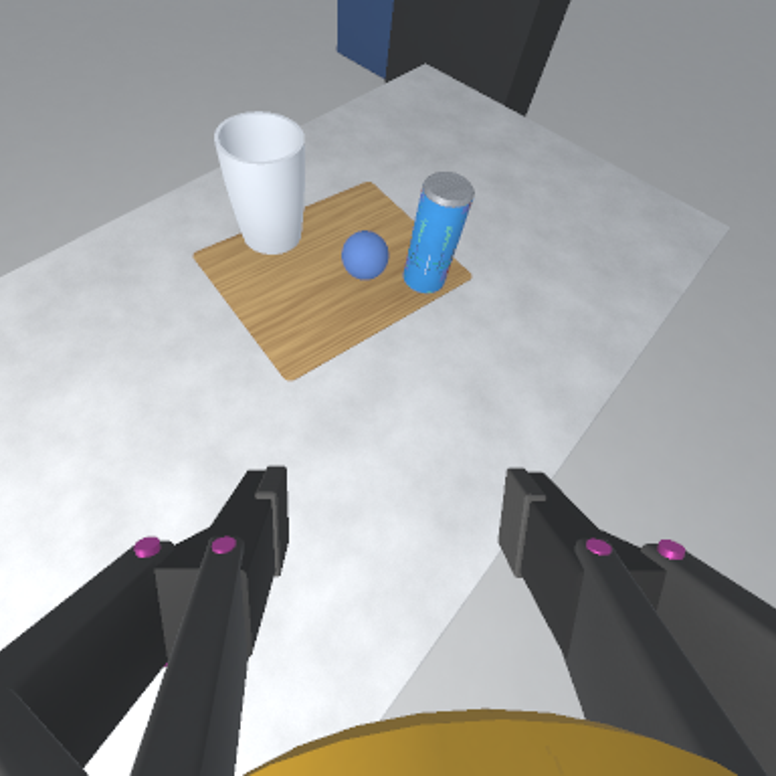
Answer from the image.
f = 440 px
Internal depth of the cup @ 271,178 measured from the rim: 122 millimeters
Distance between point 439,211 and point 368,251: 97 millimeters
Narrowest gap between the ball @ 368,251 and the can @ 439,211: 22 millimeters
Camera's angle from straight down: 30°
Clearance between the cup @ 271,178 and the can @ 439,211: 133 millimeters
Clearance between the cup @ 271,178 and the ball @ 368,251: 63 millimeters
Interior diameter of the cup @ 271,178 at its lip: 84 millimeters
